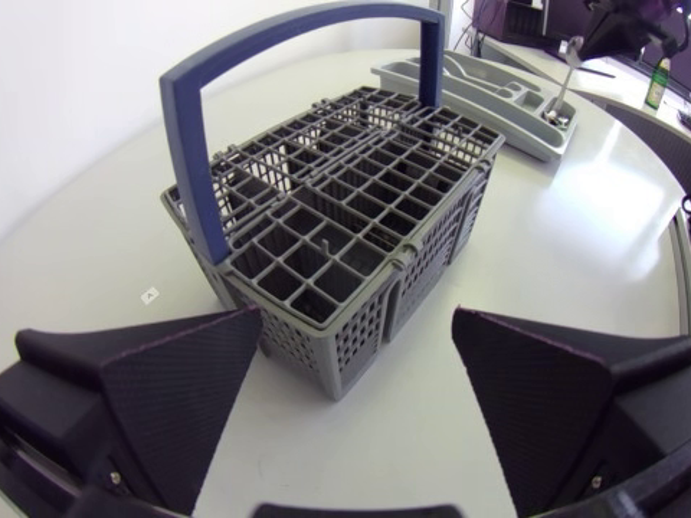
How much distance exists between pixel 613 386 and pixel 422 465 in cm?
18.9

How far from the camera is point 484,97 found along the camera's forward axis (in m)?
0.474

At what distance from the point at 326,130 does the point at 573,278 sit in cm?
28.0

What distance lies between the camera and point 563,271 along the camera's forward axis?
0.932 feet

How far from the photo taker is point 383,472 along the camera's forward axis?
0.603ft

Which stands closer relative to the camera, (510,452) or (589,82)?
(510,452)

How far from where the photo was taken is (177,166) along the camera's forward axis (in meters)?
0.111

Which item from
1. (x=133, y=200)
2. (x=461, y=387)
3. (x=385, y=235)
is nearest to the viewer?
(x=385, y=235)

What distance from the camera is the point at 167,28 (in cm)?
43.3

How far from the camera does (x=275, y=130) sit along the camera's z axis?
8.93 inches

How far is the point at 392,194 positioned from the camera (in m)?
0.179

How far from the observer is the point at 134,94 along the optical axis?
0.460 meters

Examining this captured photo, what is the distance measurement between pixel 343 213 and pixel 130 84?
1.849ft

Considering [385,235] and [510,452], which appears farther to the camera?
[385,235]

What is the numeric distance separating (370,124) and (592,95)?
983 millimetres

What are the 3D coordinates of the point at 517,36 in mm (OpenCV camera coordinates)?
(714, -913, 983)

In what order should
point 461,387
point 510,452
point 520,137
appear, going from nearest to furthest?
point 510,452 < point 461,387 < point 520,137

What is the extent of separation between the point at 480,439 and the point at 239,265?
0.197m

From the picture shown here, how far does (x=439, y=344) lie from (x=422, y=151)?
0.482ft

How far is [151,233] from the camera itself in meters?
0.330

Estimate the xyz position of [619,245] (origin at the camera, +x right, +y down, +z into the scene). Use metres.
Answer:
(0.343, -0.010, 0.303)

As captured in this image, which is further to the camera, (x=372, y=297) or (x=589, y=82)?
(x=589, y=82)

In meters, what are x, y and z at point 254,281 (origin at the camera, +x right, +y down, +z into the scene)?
(-0.040, 0.010, 0.139)
